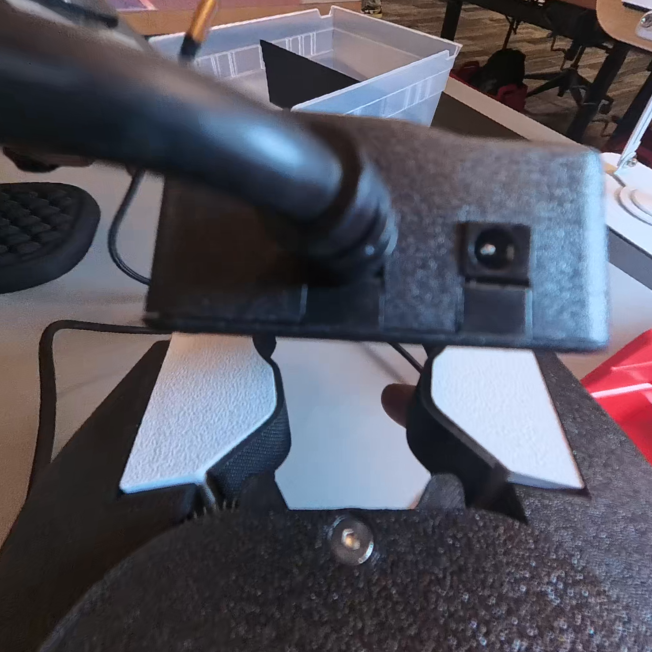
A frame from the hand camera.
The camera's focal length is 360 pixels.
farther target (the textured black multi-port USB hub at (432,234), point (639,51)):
point (639,51)
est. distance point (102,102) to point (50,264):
0.321 m
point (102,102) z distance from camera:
0.032 m
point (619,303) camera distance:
0.289 m
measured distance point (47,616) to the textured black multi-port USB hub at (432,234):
0.070 m
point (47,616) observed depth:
0.053 m
